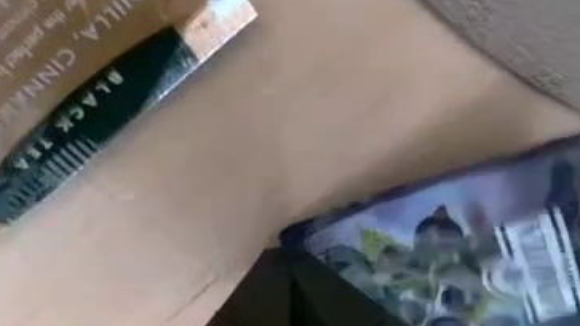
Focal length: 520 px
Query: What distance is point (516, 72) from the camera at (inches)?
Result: 3.7
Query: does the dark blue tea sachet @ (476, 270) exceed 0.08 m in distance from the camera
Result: yes
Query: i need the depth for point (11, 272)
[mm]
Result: 83
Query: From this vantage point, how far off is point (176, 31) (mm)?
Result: 72
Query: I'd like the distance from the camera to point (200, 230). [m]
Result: 0.091
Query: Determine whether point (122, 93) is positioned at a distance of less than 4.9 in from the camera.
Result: yes
